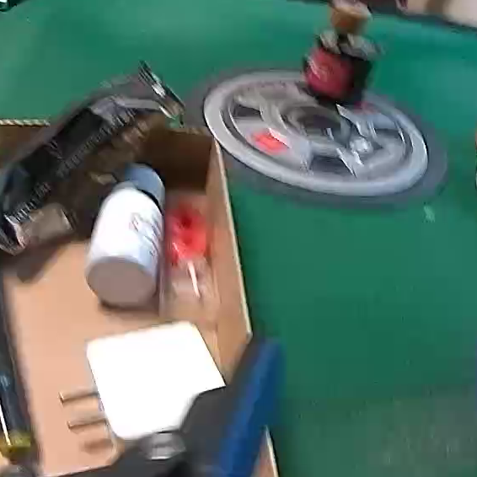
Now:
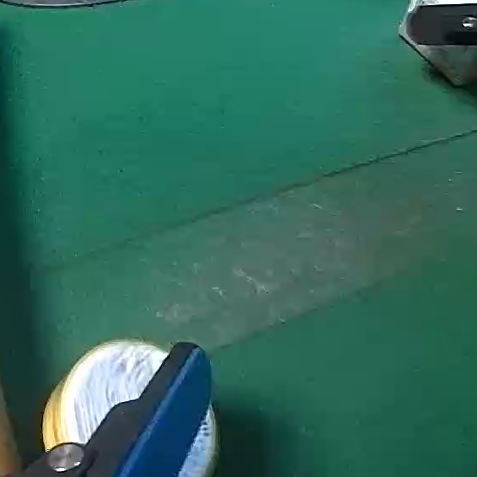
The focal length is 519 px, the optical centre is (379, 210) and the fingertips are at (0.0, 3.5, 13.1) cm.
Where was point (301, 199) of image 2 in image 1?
out of view
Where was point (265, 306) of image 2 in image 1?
[450, 459]
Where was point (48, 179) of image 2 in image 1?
[282, 339]
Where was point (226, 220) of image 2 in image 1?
[424, 399]
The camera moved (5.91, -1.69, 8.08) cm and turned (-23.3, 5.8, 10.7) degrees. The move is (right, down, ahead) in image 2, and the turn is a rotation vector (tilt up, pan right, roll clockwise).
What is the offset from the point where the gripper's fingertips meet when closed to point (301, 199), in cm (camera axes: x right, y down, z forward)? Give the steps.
Same point in image 1: out of view, so can't triangulate
Depth ≈ 19.4 cm
Right of the camera = (x − centre x) × depth / focal length = (301 − 379) × 19.4 / 519 = -2.9 cm
Down from the camera = (y − centre y) × depth / focal length = (199 − 210) × 19.4 / 519 = -0.4 cm
From the fingertips = (right, down, depth) − fingertips = (-2.9, -0.4, 19.4) − (0.0, 3.5, 13.1) = (-2.9, -3.9, 6.3) cm
Would the fingertips close on that exact spot? no
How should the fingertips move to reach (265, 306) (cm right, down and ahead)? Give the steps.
Same point in image 1: (450, 459)
Lens distortion: too large to triangulate
Depth ≈ 16.8 cm
Right of the camera = (x − centre x) × depth / focal length = (265 − 379) × 16.8 / 519 = -3.7 cm
Down from the camera = (y − centre y) × depth / focal length = (306 − 210) × 16.8 / 519 = 3.1 cm
From the fingertips = (right, down, depth) − fingertips = (-3.7, 3.1, 16.8) − (0.0, 3.5, 13.1) = (-3.7, -0.4, 3.7) cm
Would the fingertips close on that exact spot? no
